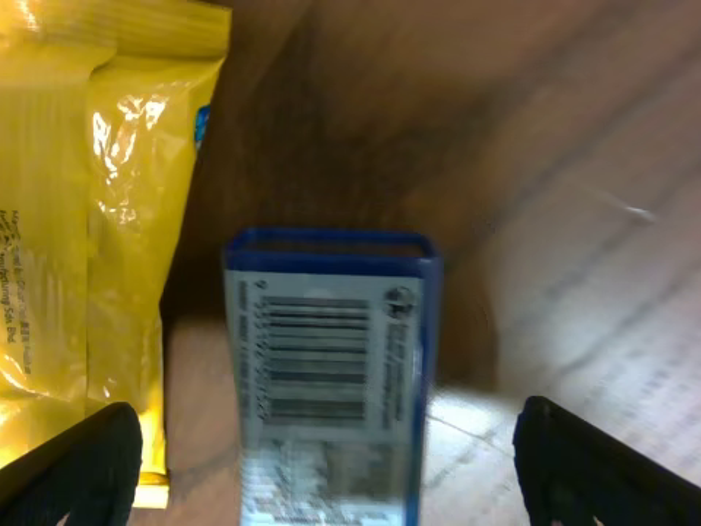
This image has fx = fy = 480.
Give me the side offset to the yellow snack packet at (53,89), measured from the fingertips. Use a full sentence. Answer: The left/right gap between the gripper fingers and the yellow snack packet at (53,89) measures 4.8 cm to the left.
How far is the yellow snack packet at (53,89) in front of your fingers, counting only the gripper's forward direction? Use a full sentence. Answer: The axial distance from the jaws to the yellow snack packet at (53,89) is 1.6 cm.
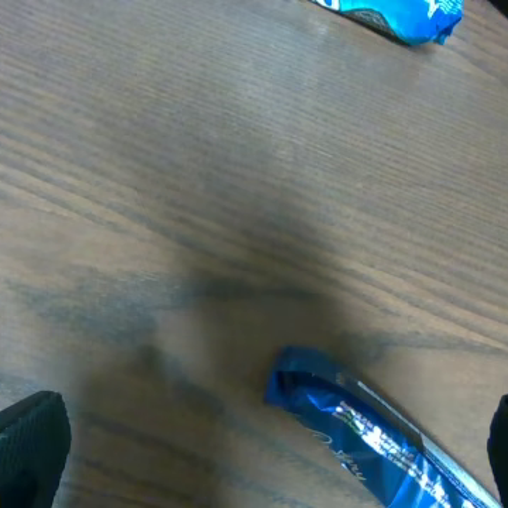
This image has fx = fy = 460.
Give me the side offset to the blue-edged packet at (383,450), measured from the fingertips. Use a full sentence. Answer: The left/right gap between the gripper fingers and the blue-edged packet at (383,450) measures 4.4 cm to the right.
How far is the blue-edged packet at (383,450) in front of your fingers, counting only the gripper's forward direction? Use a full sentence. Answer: The axial distance from the jaws to the blue-edged packet at (383,450) is 5.8 cm.
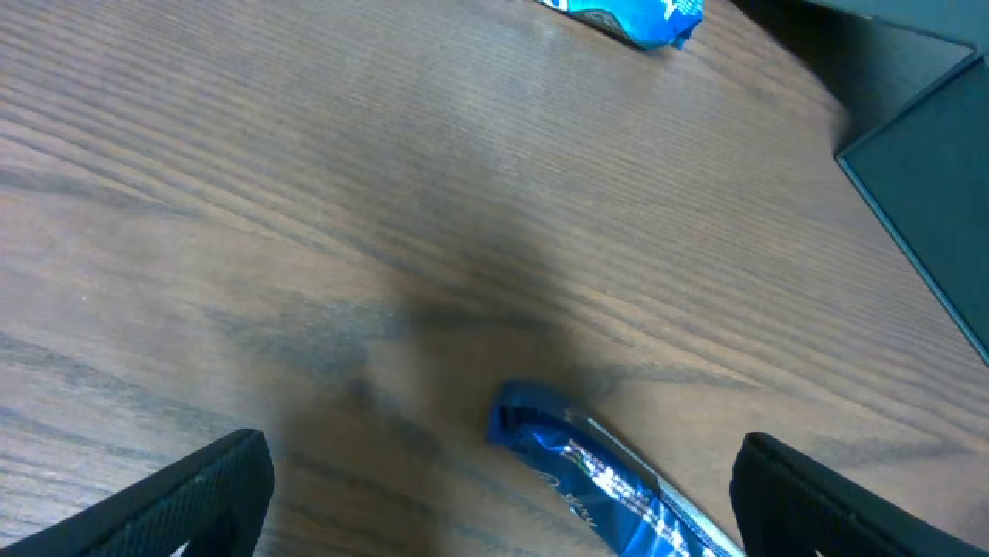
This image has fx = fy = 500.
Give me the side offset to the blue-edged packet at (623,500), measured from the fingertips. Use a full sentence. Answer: The left/right gap between the gripper fingers and the blue-edged packet at (623,500) measures 4.6 cm to the right.
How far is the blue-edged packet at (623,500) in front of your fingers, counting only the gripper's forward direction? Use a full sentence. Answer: The axial distance from the jaws to the blue-edged packet at (623,500) is 5.7 cm.
